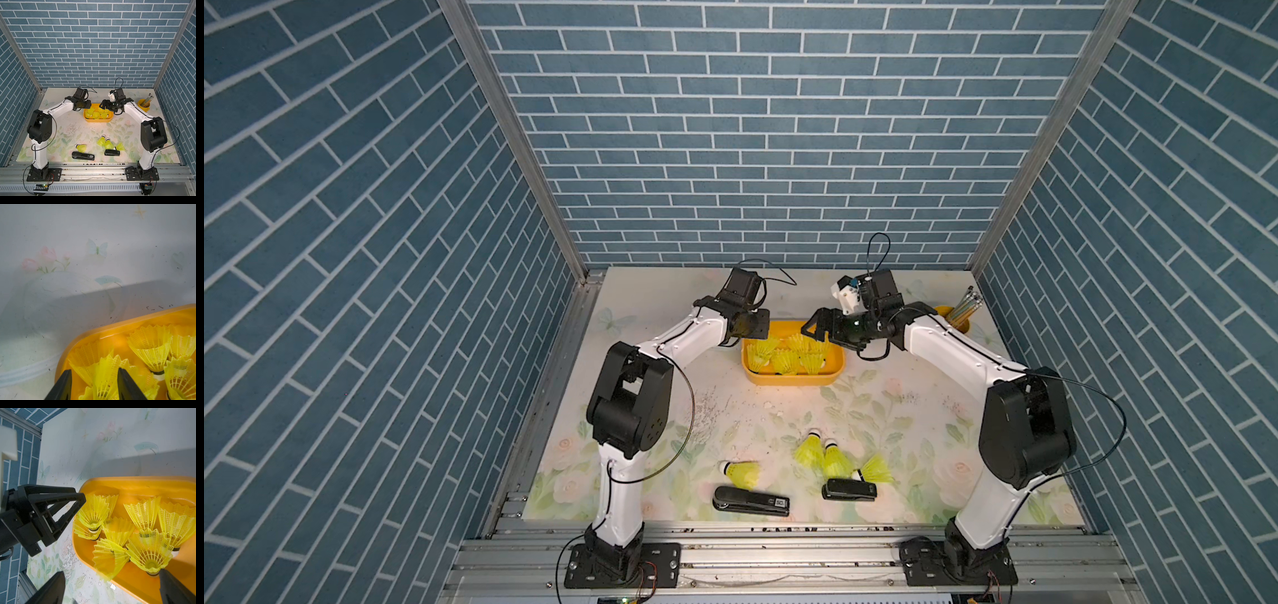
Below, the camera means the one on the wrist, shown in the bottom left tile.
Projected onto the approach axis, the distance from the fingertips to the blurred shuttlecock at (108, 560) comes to 8.9 cm.
